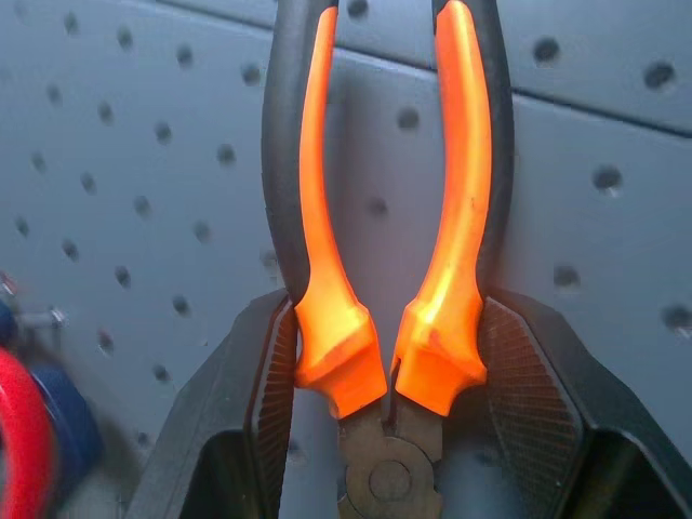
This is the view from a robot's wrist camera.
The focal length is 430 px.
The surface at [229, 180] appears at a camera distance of 12 cm.
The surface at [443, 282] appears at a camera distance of 9 cm.
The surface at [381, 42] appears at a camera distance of 10 cm.
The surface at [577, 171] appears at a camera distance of 9 cm.
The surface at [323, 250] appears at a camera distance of 9 cm.
